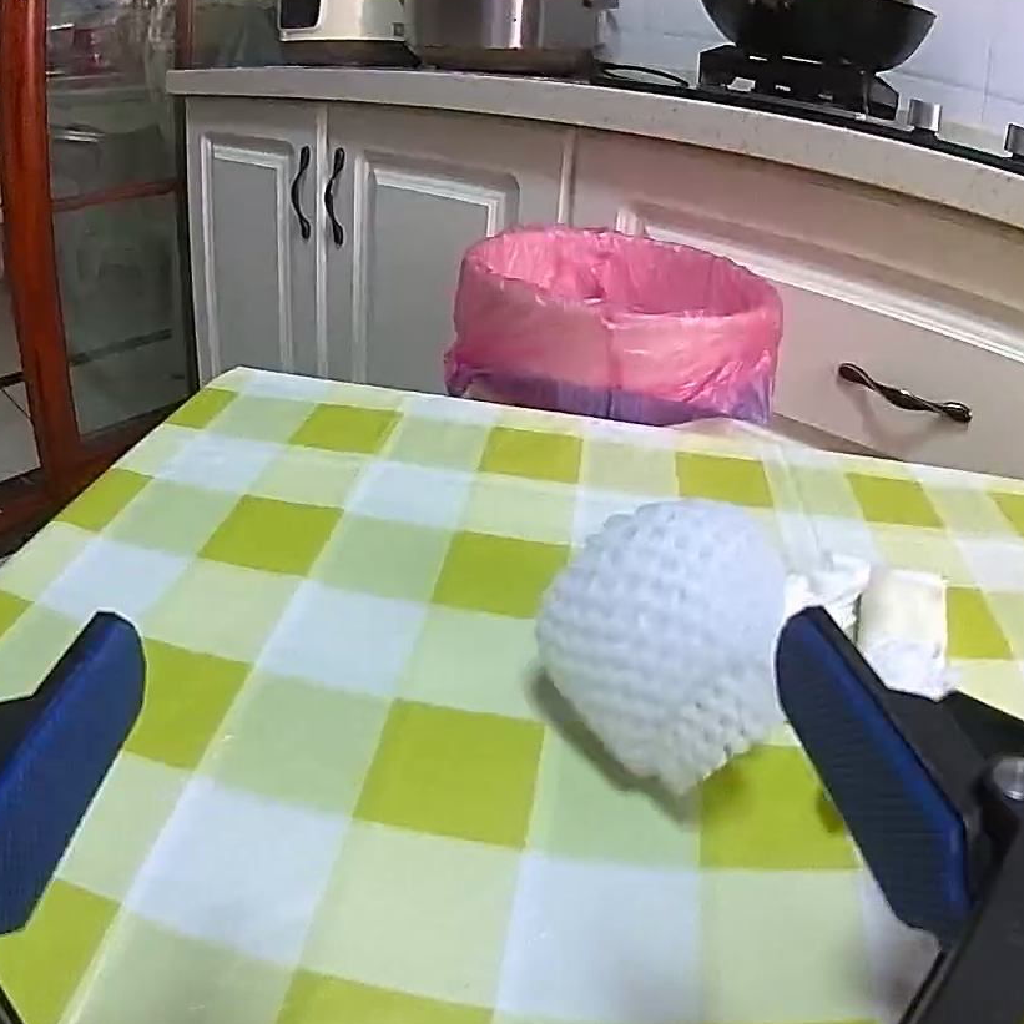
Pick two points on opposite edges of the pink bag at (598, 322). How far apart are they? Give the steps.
Physical size ≈ 23.2 cm
Edges: (455, 300), (778, 350)
Apparent size = sqrt((778 - 455)^2 + (350 - 300)^2) = 327 px
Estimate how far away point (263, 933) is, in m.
0.177
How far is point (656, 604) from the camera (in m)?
0.222
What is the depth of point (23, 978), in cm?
14.6
